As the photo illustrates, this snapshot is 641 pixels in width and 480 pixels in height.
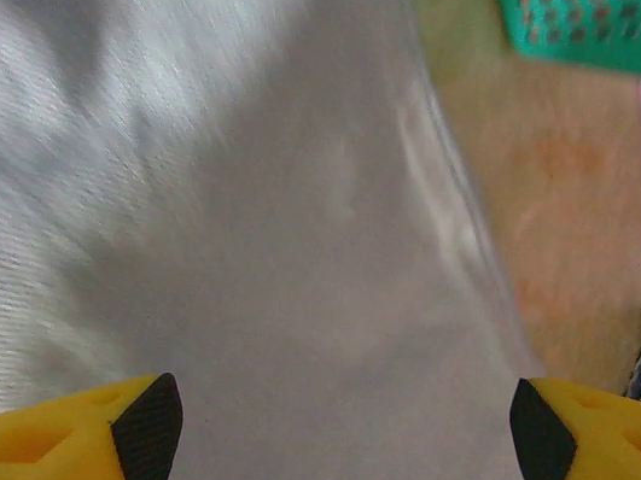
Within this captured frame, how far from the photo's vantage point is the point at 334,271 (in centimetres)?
20.8

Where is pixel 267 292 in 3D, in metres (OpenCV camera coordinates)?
(-0.020, 0.020, 0.185)

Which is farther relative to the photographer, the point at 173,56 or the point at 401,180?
the point at 401,180

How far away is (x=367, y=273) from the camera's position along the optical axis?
22.3 cm

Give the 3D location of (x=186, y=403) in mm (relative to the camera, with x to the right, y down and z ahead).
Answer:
(-47, 57, 169)

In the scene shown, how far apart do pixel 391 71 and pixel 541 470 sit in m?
0.177

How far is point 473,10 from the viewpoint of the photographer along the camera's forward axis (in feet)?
0.821

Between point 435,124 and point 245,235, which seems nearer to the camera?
point 245,235

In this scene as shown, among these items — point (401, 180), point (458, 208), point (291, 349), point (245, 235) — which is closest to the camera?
point (245, 235)

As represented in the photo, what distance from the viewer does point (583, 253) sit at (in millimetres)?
422

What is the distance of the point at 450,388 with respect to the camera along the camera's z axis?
11.47 inches

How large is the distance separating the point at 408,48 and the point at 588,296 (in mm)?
348

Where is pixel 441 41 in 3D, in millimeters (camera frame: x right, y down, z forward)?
(62, -101, 235)

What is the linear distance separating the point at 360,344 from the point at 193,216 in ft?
0.353

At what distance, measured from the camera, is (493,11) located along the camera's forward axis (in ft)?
0.862

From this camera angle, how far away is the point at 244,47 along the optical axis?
0.162m

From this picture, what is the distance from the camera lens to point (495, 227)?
0.302m

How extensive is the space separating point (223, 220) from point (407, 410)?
161mm

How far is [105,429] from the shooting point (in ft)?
0.232

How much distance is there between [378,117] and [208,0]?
0.090m

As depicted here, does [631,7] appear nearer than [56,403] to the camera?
No

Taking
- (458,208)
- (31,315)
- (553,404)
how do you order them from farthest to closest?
(458,208) → (31,315) → (553,404)

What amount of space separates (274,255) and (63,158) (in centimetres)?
8.0
